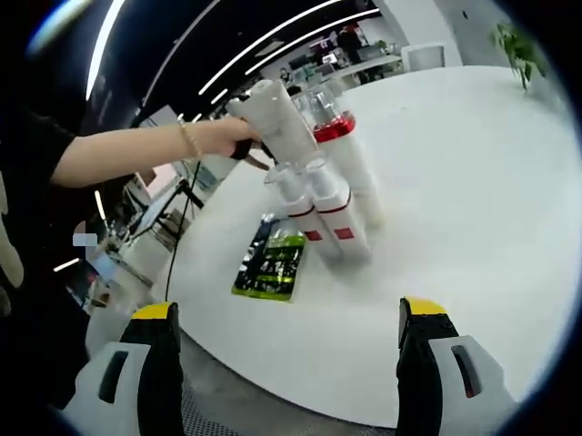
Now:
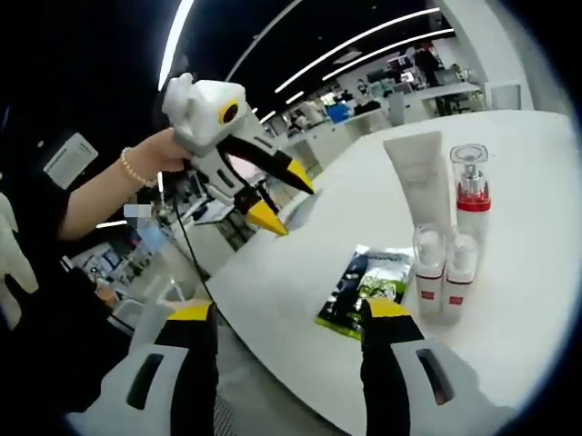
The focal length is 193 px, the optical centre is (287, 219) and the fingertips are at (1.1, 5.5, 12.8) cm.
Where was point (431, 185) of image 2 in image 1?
[285, 130]
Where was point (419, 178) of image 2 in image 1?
[273, 128]
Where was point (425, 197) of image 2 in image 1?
[283, 142]
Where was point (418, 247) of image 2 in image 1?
[275, 185]
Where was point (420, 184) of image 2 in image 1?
[276, 133]
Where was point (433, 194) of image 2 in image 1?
[290, 138]
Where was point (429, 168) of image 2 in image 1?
[279, 115]
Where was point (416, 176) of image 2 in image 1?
[270, 127]
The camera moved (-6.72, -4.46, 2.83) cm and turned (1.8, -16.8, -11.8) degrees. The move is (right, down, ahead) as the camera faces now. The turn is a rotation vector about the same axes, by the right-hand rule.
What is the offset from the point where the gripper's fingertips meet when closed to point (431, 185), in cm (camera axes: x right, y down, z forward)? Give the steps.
Match in image 1: (285, 130)
Lens distortion: too large to triangulate
Depth ≈ 14.2 cm
Right of the camera ≈ 13.4 cm
Down from the camera ≈ -3.2 cm
From the fingertips = (right, down, depth) - fingertips = (13.4, -3.2, 14.2) - (1.1, 5.5, 12.8) = (12.3, -8.7, 1.4) cm
Between the fingers? no
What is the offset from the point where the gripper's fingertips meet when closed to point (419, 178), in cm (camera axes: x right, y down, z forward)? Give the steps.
Match in image 1: (273, 128)
Lens distortion: too large to triangulate
Depth ≈ 14.8 cm
Right of the camera ≈ 12.4 cm
Down from the camera ≈ -3.9 cm
From the fingertips = (right, down, depth) - fingertips = (12.4, -3.9, 14.8) - (1.1, 5.5, 12.8) = (11.3, -9.4, 2.0) cm
Between the fingers? no
